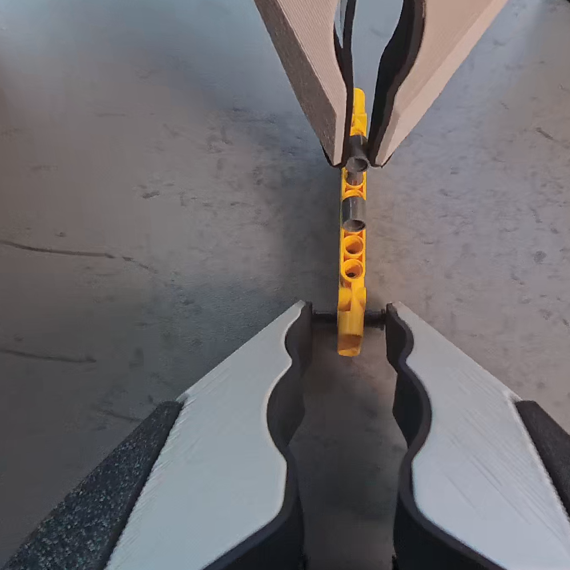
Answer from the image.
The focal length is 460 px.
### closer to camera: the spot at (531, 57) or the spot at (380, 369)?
The spot at (380, 369) is closest.

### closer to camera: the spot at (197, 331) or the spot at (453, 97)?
The spot at (197, 331) is closest.

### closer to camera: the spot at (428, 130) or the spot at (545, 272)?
The spot at (545, 272) is closest.

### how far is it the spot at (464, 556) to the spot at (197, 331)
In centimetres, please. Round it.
About 12 centimetres apart.

